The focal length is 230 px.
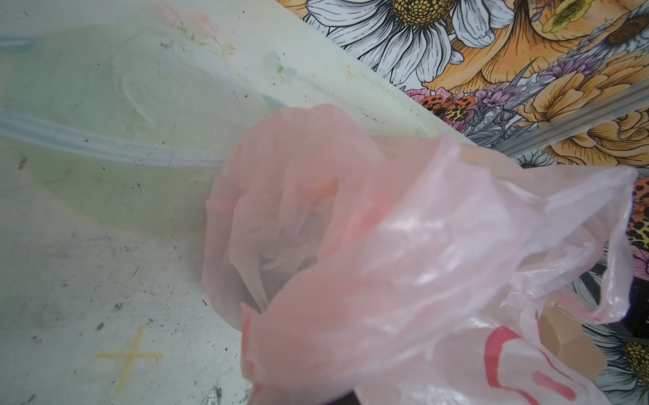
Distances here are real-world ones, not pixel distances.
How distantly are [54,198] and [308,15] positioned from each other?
1.260 feet

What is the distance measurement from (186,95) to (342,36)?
0.306 m

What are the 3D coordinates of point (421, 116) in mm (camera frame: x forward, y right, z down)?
(490, 223, -161)

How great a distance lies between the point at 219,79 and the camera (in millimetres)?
235

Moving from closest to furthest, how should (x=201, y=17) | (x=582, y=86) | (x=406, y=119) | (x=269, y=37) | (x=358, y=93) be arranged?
(x=201, y=17), (x=269, y=37), (x=358, y=93), (x=406, y=119), (x=582, y=86)

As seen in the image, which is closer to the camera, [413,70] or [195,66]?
[195,66]

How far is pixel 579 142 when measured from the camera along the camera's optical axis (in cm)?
60.5

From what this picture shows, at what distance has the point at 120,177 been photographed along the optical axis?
16.3 centimetres

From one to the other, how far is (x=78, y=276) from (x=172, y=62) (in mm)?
180

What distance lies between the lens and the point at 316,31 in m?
0.367

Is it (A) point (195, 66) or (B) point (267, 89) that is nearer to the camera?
(A) point (195, 66)

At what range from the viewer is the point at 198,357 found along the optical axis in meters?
0.155

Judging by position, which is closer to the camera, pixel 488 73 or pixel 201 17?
pixel 201 17

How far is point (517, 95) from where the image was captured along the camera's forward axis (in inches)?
20.83

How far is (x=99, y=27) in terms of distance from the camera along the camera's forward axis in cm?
18.8

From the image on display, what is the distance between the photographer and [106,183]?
0.158 metres

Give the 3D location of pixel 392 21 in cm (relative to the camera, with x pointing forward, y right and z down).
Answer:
(38.3, 12.7, -27.6)

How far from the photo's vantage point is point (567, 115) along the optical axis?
0.592m

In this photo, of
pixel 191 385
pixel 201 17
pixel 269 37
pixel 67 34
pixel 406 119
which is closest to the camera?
pixel 191 385

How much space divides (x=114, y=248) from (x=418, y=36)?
50.4cm

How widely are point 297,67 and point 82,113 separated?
0.756 ft

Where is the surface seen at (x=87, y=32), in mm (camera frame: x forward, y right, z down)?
(182, -185, -123)

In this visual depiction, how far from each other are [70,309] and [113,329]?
0.079ft
